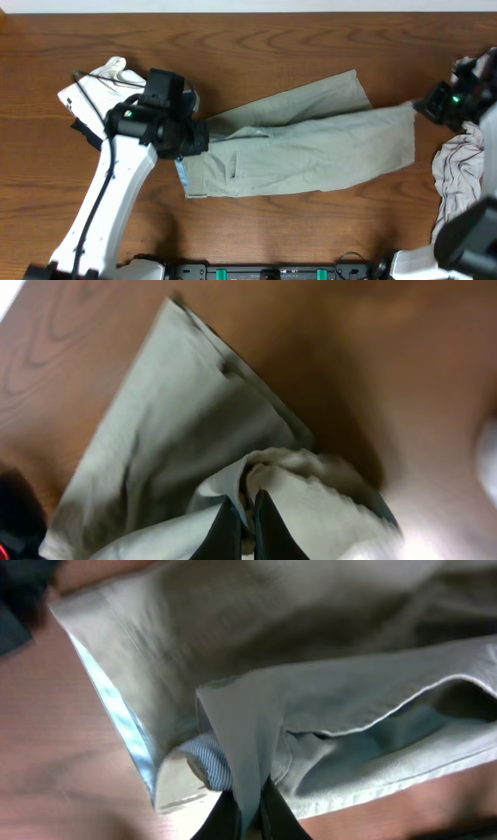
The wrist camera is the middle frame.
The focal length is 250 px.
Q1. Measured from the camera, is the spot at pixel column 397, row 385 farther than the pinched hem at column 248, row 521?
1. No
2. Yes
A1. 2. Yes

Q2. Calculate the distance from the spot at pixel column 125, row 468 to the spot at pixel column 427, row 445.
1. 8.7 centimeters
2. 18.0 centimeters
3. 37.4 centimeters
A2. 3. 37.4 centimeters

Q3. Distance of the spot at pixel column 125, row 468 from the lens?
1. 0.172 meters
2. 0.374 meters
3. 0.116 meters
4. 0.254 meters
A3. 2. 0.374 meters

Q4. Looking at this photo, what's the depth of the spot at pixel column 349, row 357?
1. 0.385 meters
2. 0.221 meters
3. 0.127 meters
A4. 2. 0.221 meters

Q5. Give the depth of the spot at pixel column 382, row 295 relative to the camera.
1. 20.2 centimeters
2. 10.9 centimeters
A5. 1. 20.2 centimeters

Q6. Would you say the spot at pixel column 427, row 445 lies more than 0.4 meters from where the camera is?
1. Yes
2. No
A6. 2. No

